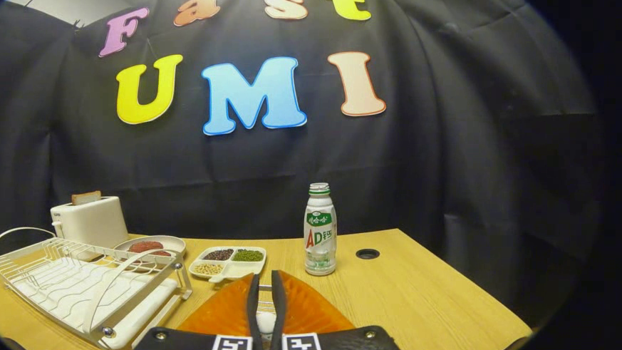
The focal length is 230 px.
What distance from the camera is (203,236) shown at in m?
0.696

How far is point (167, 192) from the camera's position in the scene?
2.204ft

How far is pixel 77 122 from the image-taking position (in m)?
0.570

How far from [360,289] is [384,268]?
3.96 inches

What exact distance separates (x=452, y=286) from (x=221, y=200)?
2.257 feet

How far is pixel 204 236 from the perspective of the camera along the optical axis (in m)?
0.697

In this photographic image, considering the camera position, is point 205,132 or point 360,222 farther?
point 360,222

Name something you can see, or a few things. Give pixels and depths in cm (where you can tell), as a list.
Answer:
- wooden table (433, 315): 23.8 cm
- thin white spoon (266, 321)
- white toaster (89, 220): 35.9 cm
- white wire dish rack (84, 276)
- white drink bottle (320, 229): 40.1 cm

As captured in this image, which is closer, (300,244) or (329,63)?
(300,244)

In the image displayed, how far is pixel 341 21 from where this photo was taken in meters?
0.751

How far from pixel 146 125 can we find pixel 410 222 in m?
1.021

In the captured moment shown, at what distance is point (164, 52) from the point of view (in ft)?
2.126

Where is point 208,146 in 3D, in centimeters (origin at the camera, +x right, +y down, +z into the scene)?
(-32.6, -10.8, 69.5)

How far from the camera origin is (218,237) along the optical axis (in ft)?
2.311

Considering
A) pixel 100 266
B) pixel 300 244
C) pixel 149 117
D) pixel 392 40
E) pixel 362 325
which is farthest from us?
pixel 392 40

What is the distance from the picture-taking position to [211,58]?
68.2 centimetres

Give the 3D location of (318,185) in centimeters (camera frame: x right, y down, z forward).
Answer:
(1.4, 2.2, 41.7)

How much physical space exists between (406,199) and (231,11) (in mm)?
1078
